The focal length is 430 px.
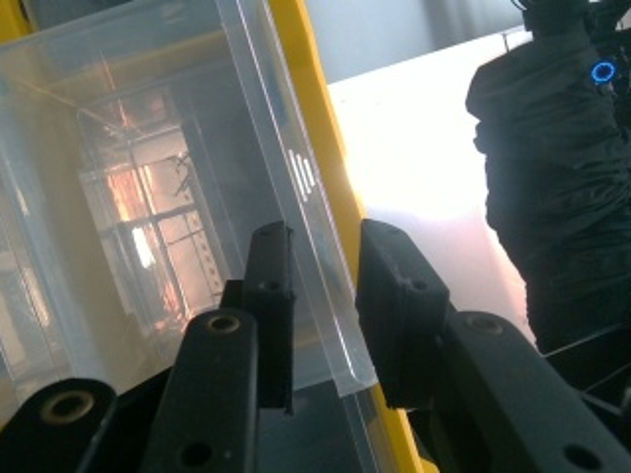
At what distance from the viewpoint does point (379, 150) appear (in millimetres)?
1771

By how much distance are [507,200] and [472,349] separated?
1.644 m

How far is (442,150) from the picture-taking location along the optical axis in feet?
5.823

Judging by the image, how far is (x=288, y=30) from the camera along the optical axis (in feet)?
0.491

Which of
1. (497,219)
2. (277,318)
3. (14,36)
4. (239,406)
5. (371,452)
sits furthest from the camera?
(497,219)

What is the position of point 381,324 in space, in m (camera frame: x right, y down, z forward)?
(0.013, 0.017, 0.084)

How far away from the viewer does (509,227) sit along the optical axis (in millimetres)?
1585

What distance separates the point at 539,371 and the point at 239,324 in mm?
45

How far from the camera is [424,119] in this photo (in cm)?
174.5

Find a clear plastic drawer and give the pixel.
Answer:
[156, 215]

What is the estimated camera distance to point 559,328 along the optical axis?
1.586 m

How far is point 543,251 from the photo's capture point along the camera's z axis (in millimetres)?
1527

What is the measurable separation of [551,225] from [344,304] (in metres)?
1.594

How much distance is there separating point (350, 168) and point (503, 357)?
0.104m

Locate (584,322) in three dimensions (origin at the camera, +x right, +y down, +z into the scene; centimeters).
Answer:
(93.4, 29.9, 155.0)

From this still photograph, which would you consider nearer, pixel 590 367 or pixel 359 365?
pixel 359 365

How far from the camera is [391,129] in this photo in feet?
5.746

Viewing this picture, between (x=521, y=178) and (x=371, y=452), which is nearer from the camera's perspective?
(x=371, y=452)
